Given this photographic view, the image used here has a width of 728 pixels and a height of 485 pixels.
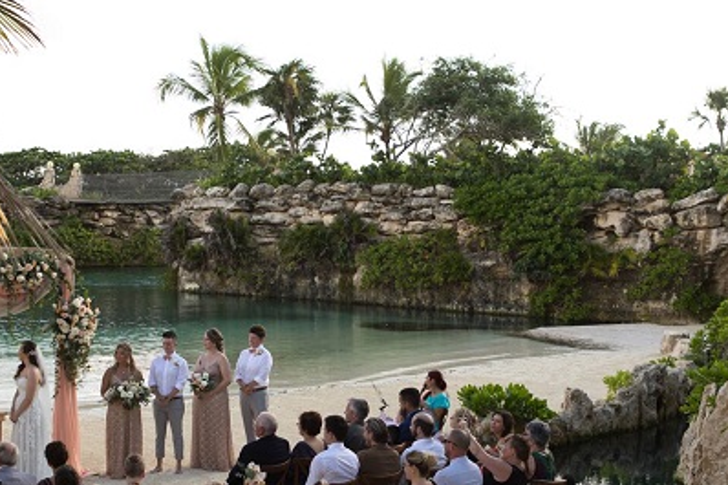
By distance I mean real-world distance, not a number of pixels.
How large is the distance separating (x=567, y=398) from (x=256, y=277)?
28280 millimetres

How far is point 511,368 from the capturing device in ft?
68.7

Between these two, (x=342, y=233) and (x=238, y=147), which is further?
(x=238, y=147)

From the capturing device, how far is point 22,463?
10.3 metres

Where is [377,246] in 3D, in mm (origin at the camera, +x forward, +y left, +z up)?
(40045, -497, -147)

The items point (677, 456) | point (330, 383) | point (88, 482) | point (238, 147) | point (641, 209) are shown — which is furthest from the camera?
point (238, 147)

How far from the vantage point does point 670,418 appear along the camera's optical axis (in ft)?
55.5

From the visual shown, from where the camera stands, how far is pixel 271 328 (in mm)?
31441

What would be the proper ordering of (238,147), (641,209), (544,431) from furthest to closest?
(238,147), (641,209), (544,431)

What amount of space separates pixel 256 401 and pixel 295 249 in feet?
94.8

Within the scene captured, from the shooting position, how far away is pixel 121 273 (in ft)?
175

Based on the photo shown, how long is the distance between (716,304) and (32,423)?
90.7 feet

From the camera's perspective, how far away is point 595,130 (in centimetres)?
5790

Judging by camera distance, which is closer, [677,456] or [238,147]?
[677,456]

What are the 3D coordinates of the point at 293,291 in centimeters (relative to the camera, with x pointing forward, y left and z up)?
(4205, 281, -197)

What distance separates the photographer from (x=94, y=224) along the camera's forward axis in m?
56.3

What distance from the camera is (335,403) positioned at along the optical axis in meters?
16.5

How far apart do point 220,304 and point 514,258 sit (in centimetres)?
1085

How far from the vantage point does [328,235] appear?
40.9 meters

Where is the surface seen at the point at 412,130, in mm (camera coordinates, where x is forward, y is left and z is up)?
(45206, -2014, 4689)

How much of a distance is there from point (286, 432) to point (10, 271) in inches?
184

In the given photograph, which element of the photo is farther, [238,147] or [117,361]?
[238,147]

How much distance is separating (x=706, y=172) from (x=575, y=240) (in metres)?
4.70
